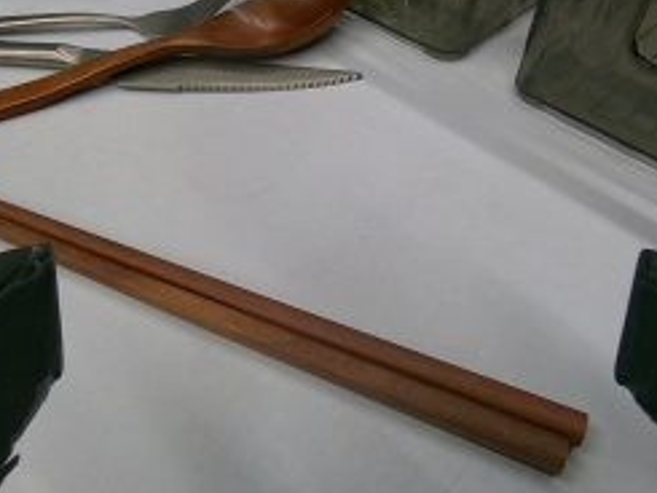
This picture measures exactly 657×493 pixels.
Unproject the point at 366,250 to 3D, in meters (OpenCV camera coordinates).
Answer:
(0.011, 0.001, 0.176)

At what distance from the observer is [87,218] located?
18.4 cm

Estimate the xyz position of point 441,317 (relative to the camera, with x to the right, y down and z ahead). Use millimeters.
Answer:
(30, 19, 161)

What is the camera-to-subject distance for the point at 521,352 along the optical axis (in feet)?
0.508

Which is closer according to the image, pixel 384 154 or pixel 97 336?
pixel 97 336

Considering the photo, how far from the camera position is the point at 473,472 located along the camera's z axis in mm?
136

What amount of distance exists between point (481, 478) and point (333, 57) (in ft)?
0.548

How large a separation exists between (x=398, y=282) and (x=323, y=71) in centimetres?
10.4

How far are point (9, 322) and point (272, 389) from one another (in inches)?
3.38

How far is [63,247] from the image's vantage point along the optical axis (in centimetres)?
17.2

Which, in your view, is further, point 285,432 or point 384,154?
point 384,154

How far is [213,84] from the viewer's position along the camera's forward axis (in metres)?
0.224

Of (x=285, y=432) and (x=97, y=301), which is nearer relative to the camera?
(x=285, y=432)

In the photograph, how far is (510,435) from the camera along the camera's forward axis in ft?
0.448

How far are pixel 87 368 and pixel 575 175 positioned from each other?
0.159 meters

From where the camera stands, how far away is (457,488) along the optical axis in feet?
0.440

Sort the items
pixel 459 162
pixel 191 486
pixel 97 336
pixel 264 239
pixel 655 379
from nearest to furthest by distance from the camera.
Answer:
pixel 655 379, pixel 191 486, pixel 97 336, pixel 264 239, pixel 459 162

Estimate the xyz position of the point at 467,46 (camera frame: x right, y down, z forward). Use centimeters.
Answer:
(5.5, -8.0, 23.4)

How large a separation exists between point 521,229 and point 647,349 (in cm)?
9.9

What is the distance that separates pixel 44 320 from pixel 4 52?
0.684ft

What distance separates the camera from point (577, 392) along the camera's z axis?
0.148 meters

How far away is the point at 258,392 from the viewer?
148 millimetres

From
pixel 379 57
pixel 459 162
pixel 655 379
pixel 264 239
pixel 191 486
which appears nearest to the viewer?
pixel 655 379
